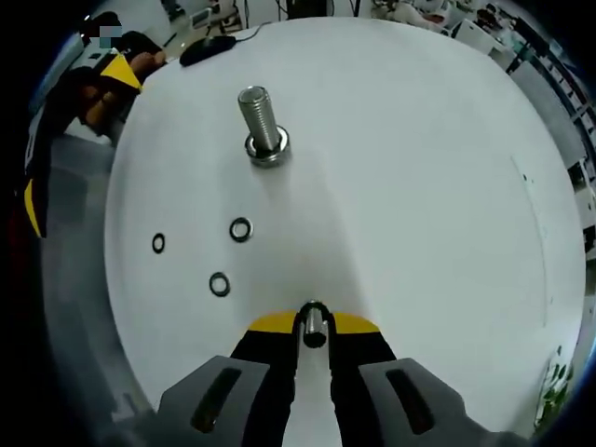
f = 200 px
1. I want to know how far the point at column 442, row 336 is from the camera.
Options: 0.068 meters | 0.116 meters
0.116 meters
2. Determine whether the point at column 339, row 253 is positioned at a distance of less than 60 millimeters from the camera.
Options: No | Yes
No
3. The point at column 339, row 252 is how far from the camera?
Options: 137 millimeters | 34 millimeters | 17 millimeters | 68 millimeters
137 millimeters
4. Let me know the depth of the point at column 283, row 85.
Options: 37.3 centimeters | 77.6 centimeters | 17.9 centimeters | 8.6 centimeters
17.9 centimeters
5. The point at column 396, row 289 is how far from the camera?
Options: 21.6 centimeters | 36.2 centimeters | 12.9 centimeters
12.9 centimeters
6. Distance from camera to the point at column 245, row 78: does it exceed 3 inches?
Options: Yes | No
Yes
